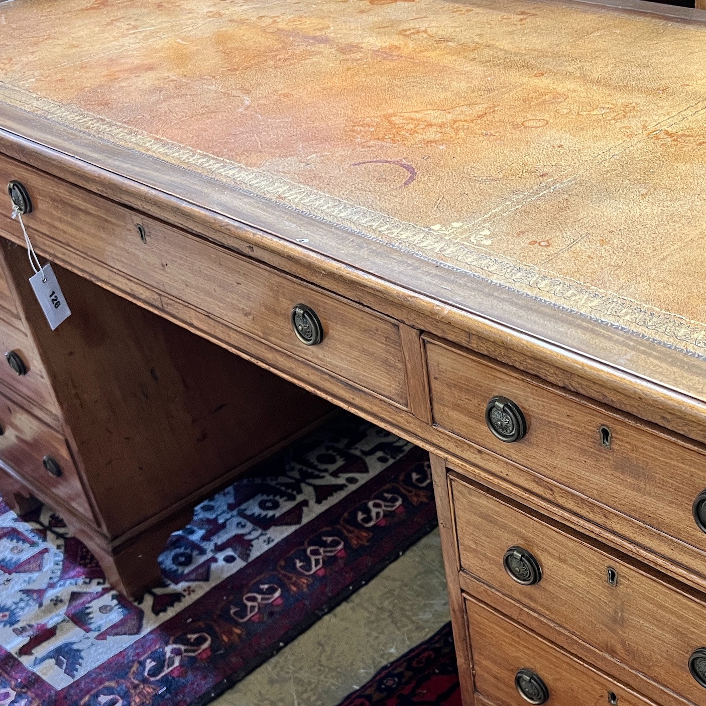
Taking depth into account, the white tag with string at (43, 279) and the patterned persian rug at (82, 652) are 0.65 meters apart.
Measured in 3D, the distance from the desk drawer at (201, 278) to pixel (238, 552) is 0.96 meters.
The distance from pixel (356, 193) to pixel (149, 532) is 1.06 meters.
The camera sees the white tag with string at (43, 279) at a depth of 2.00 meters.
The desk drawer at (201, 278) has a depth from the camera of 1.64 meters.
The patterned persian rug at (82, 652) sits 2.33 meters from the camera.
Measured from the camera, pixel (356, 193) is 1.52 meters away.
